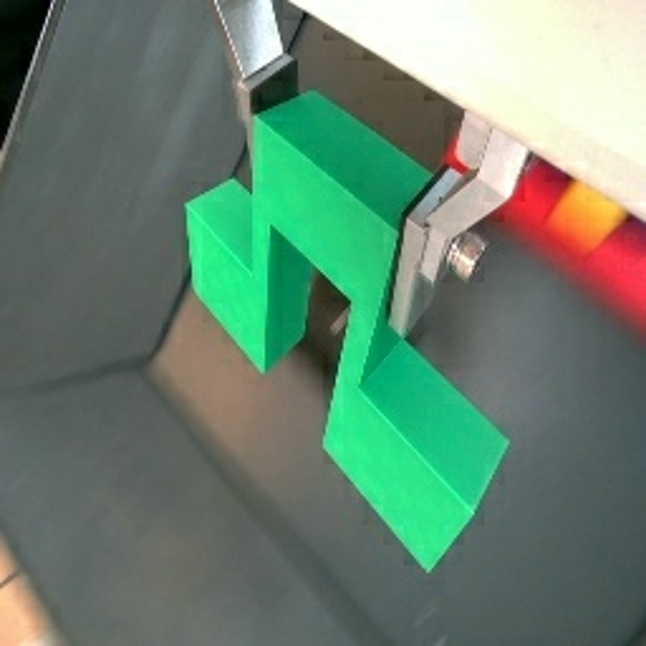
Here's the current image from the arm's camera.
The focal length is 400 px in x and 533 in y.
Question: How far away does pixel (410, 150) sit from the point where this was shot, in cm?
Answer: 41.5 cm.

Question: How far is pixel (384, 576) from me, looking through this camera, in cm?
Answer: 42.8 cm.

Question: I need to know: is pixel (200, 412) nearer the camera than pixel (84, 513) is?
Answer: Nope.

Question: Can you tell how far pixel (190, 475) is from the camera, in cm?
Answer: 47.3 cm.

Question: I need to know if pixel (112, 304) is closer than 30 cm to the camera.
Answer: Nope.

Question: Depth estimate for pixel (44, 339), please. (in cm)
Answer: 47.4 cm.

